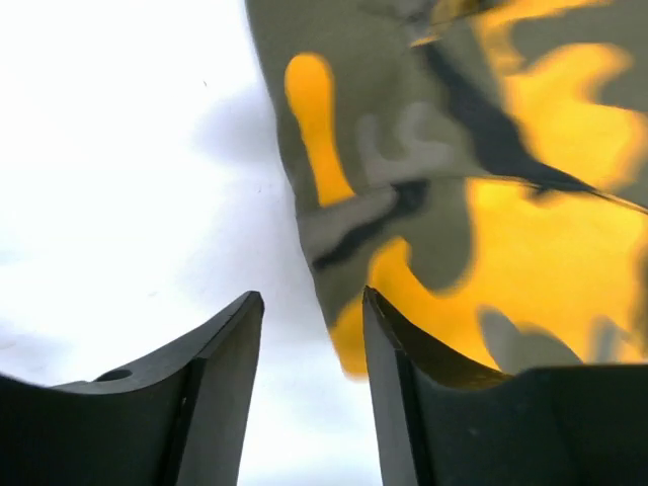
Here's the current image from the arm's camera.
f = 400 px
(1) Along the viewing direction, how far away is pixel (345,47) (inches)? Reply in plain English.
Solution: Judging by eye, pixel (345,47) is 5.5 inches from the camera.
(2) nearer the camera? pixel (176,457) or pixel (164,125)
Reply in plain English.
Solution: In this photo, of pixel (176,457) and pixel (164,125), the one closer to the camera is pixel (176,457).
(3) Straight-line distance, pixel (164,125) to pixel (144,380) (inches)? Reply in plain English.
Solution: Pixel (164,125) and pixel (144,380) sit about 5.9 inches from each other.
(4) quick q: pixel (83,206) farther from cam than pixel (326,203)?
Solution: Yep.
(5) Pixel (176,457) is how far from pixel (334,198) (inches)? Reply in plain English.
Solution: The estimated distance from pixel (176,457) to pixel (334,198) is 4.9 inches.
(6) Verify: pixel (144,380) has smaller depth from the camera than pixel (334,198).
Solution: Yep.
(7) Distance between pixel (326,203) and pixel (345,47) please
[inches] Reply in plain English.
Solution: The vector from pixel (326,203) to pixel (345,47) has a length of 2.5 inches.
